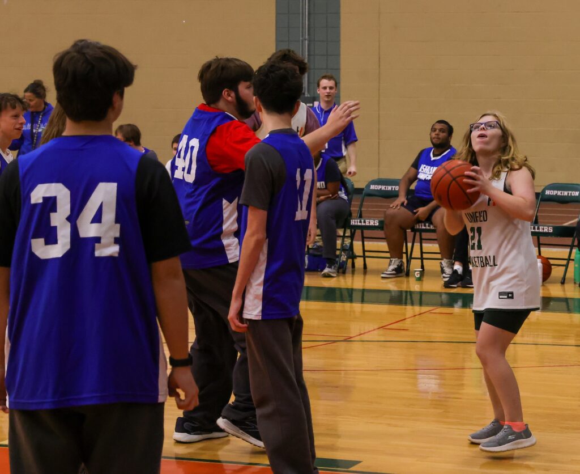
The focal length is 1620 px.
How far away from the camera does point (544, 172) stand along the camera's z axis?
23062mm

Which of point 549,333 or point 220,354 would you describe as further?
point 549,333

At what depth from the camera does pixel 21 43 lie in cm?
2592

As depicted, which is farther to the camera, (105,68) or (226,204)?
(226,204)

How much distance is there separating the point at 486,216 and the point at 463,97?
16382 millimetres

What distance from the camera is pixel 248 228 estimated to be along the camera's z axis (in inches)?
228

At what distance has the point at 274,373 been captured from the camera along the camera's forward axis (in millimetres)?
5857

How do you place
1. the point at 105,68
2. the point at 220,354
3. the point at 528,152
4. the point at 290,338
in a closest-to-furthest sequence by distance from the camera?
the point at 105,68, the point at 290,338, the point at 220,354, the point at 528,152

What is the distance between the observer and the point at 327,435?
7628mm

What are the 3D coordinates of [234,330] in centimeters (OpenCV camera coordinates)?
(-22, 37, 643)

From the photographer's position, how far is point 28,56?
25.9m

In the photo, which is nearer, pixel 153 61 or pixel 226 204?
pixel 226 204

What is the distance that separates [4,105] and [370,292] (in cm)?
716

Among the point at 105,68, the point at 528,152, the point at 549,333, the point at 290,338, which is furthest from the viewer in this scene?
the point at 528,152

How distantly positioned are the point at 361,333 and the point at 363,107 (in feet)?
40.4

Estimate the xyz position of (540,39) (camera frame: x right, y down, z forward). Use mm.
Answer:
(3500, -2749, 22613)

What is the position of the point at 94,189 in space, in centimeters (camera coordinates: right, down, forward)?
(-45, -11, 373)

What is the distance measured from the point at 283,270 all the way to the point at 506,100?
17.5 metres

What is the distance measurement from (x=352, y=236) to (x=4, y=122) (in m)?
9.52

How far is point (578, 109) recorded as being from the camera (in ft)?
74.2

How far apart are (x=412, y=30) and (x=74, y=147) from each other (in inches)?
785

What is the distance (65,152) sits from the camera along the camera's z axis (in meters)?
3.79

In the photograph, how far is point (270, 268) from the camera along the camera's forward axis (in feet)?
19.2
